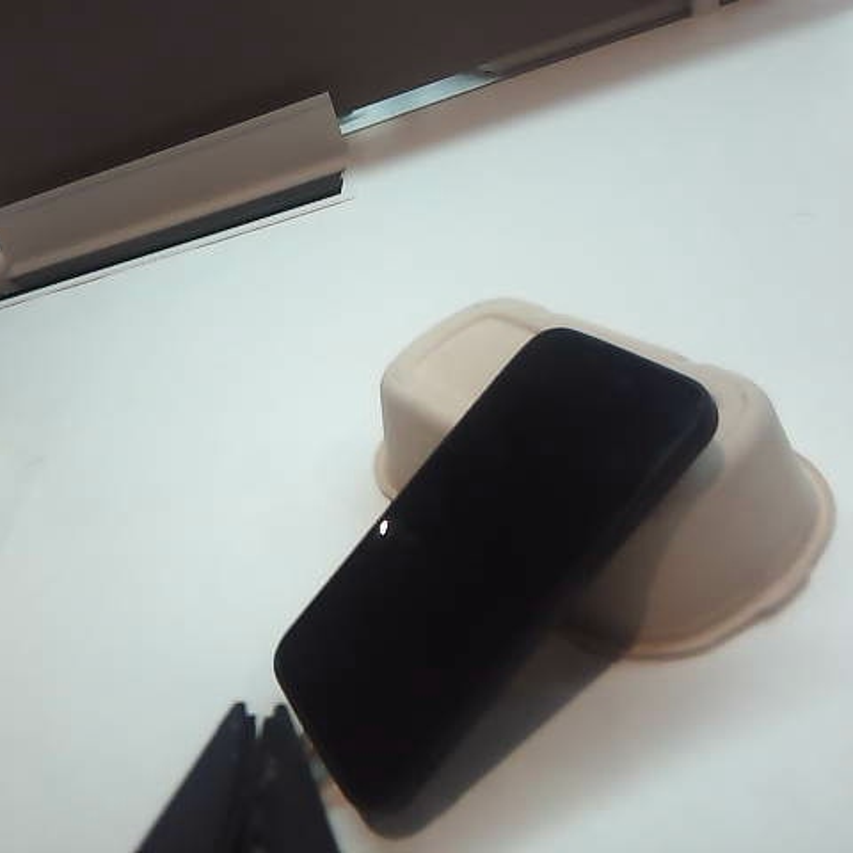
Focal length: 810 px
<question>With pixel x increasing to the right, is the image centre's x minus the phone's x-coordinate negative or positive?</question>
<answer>negative</answer>
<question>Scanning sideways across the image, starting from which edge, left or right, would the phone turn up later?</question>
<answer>left</answer>
